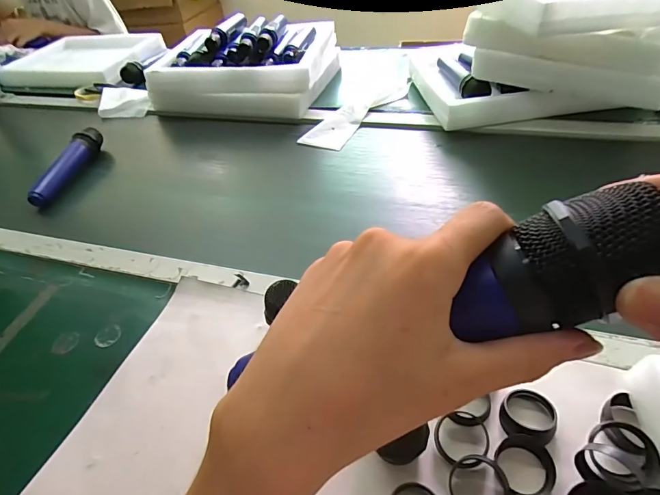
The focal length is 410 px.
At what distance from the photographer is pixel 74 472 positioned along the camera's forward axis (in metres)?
0.358

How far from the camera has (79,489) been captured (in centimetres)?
35.1

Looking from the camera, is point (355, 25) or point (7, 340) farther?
point (355, 25)

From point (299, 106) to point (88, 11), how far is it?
44.05 inches

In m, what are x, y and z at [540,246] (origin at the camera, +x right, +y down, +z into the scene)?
(0.078, 0.000, 0.151)

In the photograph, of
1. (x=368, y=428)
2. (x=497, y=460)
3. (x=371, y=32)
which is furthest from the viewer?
(x=371, y=32)

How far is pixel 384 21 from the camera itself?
7.800 ft

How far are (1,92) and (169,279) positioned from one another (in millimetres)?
940

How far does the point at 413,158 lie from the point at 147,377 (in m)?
0.516

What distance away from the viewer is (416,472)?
13.21 inches

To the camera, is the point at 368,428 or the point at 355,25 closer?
the point at 368,428

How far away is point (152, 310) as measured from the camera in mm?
483

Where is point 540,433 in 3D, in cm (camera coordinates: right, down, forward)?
(17.1, 15.1, 33.1)

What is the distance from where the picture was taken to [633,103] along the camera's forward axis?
62.6cm

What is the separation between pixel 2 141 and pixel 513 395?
132.4 cm

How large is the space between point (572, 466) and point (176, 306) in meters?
0.421

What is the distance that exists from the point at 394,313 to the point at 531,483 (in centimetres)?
27.3

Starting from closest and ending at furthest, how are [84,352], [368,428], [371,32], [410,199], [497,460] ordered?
[368,428] → [497,460] → [84,352] → [410,199] → [371,32]

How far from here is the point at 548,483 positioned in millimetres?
311

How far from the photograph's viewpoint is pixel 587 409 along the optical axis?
348 millimetres

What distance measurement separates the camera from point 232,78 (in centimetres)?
80.5

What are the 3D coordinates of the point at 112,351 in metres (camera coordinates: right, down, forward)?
(-0.240, 0.114, 0.450)

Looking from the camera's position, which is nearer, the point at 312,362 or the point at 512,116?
the point at 312,362
